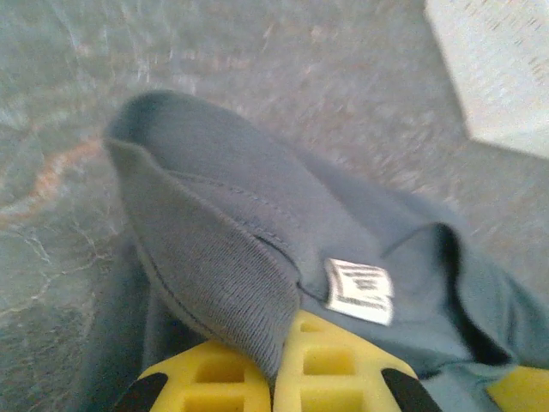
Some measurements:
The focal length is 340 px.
Operator: What distance separates point column 336, row 102 from the camera?
a: 0.136 m b: 0.455 m c: 0.831 m d: 0.249 m
Robot: d
Operator: Estimate the camera's range to point column 390, row 47.
a: 0.325 m b: 0.646 m
Robot: a
Operator: what is distance of point column 497, row 390 to the camera
a: 0.088 m b: 0.166 m
Robot: b
